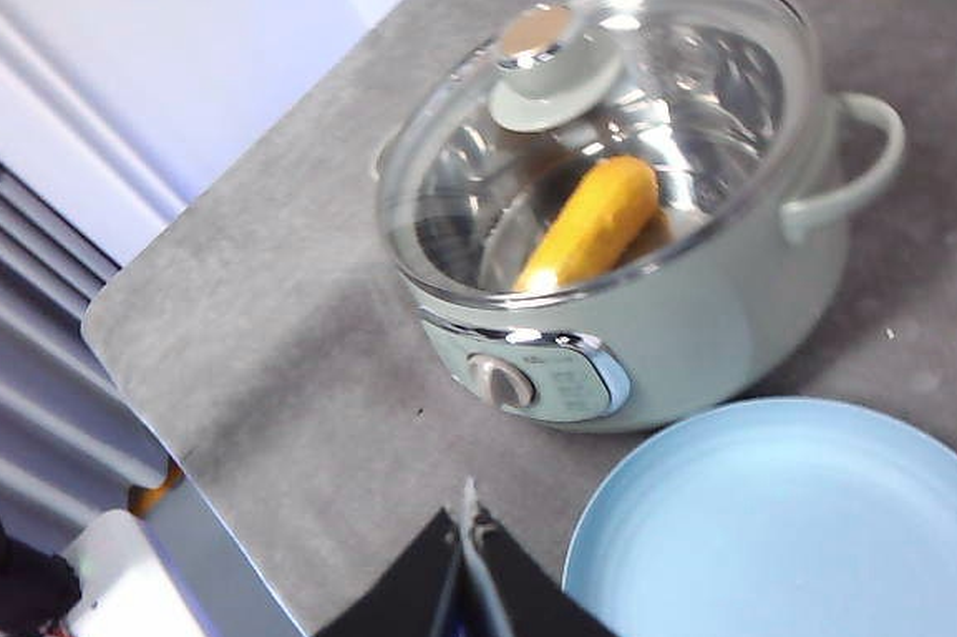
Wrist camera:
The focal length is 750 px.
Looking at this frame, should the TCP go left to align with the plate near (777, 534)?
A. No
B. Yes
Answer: A
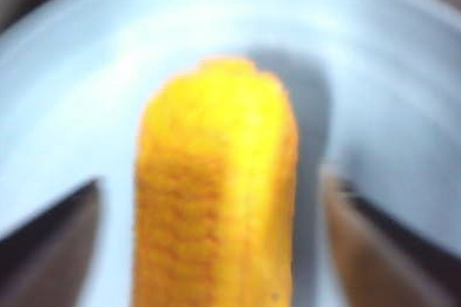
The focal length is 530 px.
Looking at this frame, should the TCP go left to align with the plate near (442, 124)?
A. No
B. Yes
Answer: A
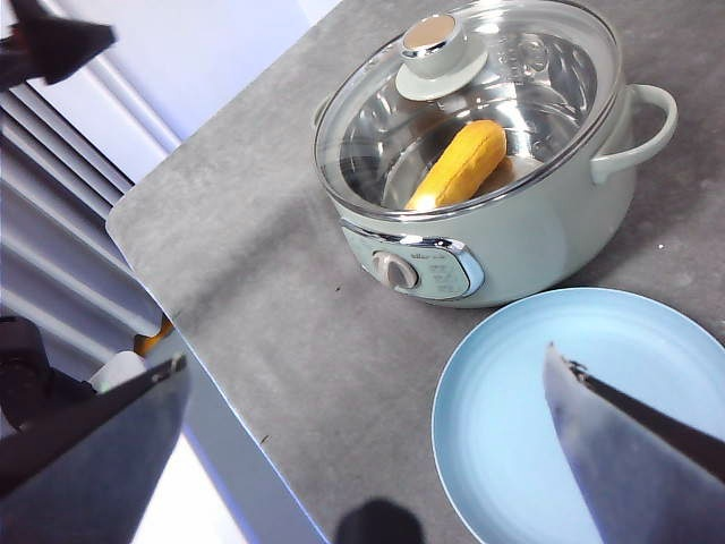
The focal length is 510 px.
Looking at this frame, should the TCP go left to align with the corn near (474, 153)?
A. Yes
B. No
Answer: B
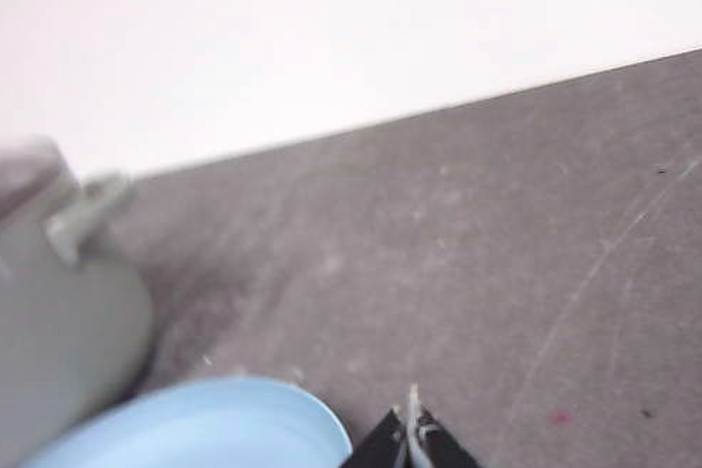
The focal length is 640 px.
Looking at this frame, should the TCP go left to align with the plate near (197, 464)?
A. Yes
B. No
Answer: A
